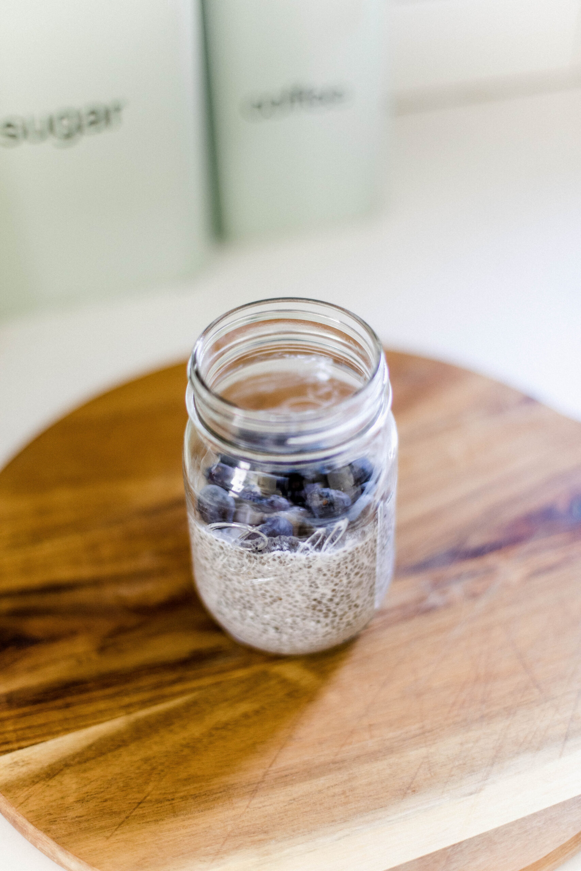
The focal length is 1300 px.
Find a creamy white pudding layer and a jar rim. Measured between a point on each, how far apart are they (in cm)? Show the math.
Creamy white pudding layer: at (293, 589), depth ≈ 47.1 cm
Jar rim: at (275, 416), depth ≈ 43.6 cm
Offset in the image plane ≈ 6.2 cm
Depth offset = 47.1 − 43.6 = 3.5 cm
Total distance = √(offset in the image plane² + depth offset²) = √(6.2² + 3.5²) = 7.1 cm
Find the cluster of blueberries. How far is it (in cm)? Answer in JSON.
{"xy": [284, 497], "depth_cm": 45.8}
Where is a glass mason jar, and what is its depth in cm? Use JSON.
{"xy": [291, 473], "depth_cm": 45.5}
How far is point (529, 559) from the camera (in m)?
0.536
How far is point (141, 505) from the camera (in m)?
0.567
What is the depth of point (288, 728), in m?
0.481
